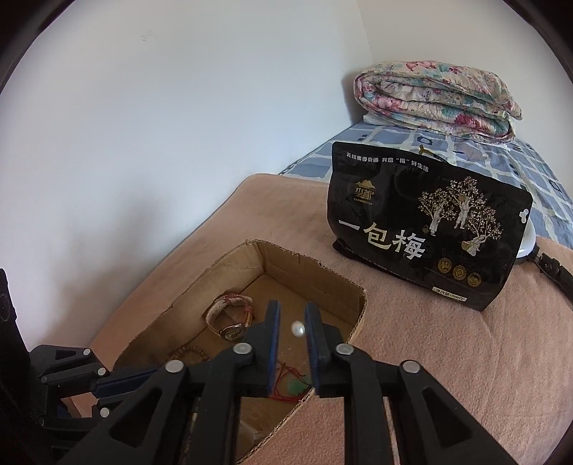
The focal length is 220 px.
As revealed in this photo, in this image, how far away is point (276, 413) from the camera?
0.553 feet

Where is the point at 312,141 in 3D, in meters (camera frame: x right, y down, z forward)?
(0.085, -0.368, 0.689)

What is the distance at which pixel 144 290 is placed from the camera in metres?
0.342

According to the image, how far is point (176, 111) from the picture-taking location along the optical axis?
0.327m

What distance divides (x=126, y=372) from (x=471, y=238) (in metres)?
0.307

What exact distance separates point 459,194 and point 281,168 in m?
0.526

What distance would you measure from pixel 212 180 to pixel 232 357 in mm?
450

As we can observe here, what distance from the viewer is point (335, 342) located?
87mm

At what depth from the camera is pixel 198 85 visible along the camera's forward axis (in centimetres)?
33.5

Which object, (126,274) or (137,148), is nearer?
(137,148)

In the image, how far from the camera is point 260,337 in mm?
87

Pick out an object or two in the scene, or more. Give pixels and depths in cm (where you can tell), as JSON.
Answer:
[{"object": "green pendant", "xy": [294, 386], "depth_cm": 18.6}, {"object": "box", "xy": [307, 265], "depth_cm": 23.2}, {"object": "pink blanket", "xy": [447, 357], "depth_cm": 16.3}, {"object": "single white pearl", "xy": [298, 327]}, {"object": "folded floral quilt", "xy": [433, 96], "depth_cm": 56.5}, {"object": "black snack bag", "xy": [423, 229], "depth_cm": 20.3}]

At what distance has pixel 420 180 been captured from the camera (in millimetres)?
185

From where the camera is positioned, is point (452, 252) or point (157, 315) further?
point (157, 315)

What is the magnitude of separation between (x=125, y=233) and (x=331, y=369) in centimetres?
41.5

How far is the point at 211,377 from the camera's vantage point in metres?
0.061

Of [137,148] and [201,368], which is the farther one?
[137,148]

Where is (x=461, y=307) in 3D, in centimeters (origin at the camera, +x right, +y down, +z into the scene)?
(20.8, 7.0, 19.7)
